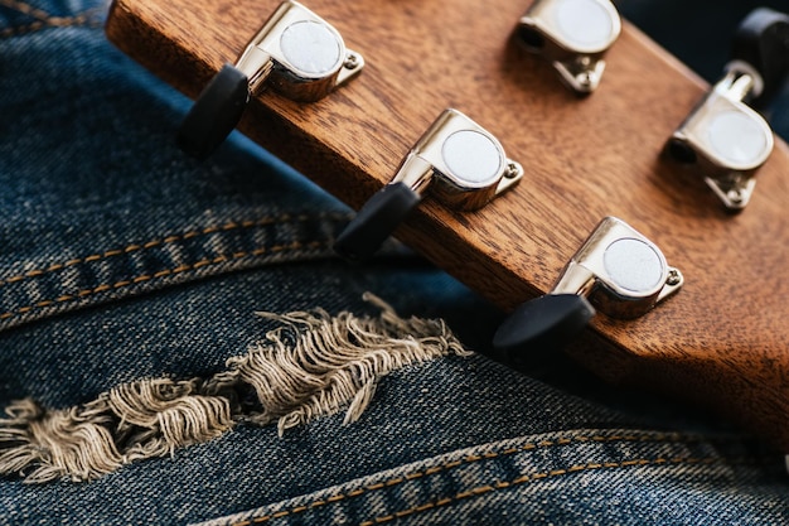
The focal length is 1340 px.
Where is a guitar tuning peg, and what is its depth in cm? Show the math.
Location: (437, 174)
Opposite edges: (334, 247), (498, 141)
Apparent size = sqrt((498 - 334)^2 + (247 - 141)^2) = 195 px
Physical size ≈ 3.5 cm
Distance from the camera = focal length * physical size / apparent size = 1340 * 3.5 / 195 = 24.1 cm
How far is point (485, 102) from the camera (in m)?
0.259
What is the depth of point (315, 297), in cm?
26.0
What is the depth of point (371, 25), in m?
0.258
